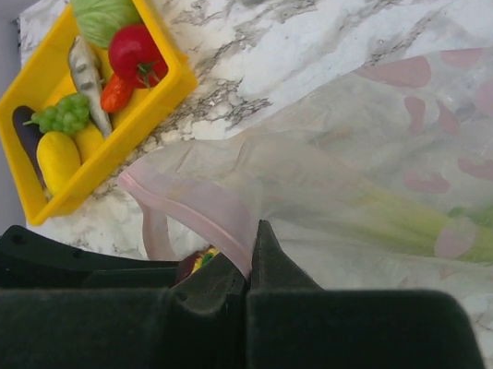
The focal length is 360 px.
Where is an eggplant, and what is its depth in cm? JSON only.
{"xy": [30, 134], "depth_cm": 61.2}
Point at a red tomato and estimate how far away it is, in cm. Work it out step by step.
Location: (138, 64)
Edge pixels: (114, 69), (156, 47)
Size in the image = √((156 − 114)² + (69 − 47)²) = 47 px
Real size ≈ 6.5 cm
Distance from the camera = focal length × real size / size in the image = 360 × 6.5 / 47 = 49.8 cm
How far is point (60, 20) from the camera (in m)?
0.557
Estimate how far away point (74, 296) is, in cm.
3.4
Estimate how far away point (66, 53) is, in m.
0.602
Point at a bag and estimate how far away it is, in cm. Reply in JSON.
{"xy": [413, 172], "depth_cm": 33.4}
